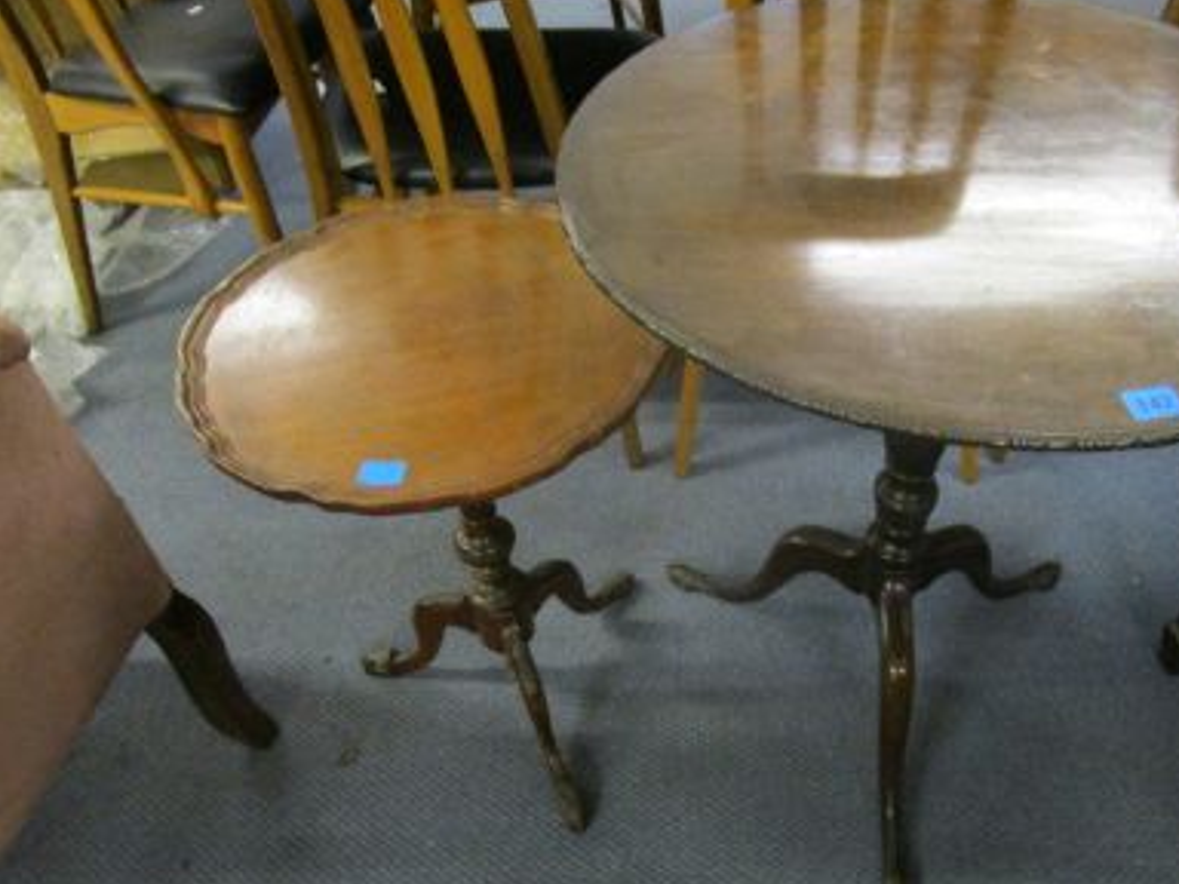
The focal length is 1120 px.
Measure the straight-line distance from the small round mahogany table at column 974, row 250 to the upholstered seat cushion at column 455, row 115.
Approx. 88.2 cm.
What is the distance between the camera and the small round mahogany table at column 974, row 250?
Approx. 84.5 cm.
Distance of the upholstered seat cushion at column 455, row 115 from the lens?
Approx. 147.3 cm.
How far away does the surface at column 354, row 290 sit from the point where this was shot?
Approx. 106.6 cm.
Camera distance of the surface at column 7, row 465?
Approx. 91.3 cm.
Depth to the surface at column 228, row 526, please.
Approx. 154.5 cm.
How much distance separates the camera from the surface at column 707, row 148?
Approx. 93.9 cm.
